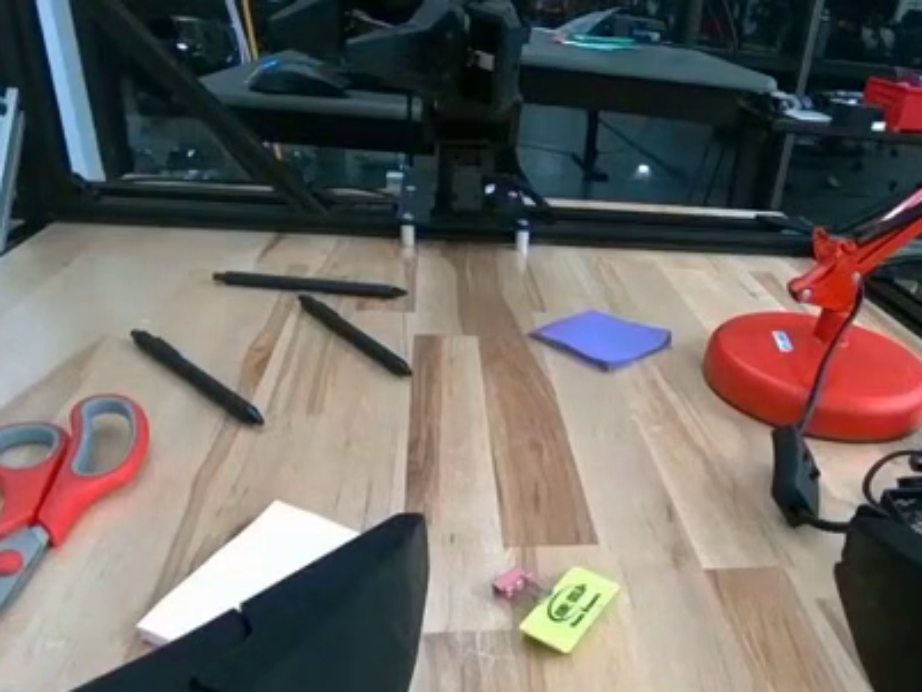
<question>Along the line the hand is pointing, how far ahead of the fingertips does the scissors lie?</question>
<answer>19.3 centimetres</answer>
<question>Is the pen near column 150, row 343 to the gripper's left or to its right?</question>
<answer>left</answer>
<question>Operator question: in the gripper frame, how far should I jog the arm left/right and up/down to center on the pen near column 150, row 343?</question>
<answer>27.0 centimetres left, then 6.4 centimetres down</answer>
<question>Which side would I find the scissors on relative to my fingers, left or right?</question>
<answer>left</answer>
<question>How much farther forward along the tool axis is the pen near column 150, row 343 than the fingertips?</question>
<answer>34.5 centimetres</answer>
